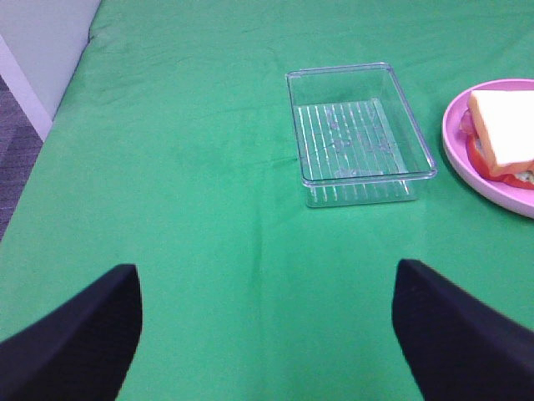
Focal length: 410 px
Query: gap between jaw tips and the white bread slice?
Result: about 42.6 centimeters
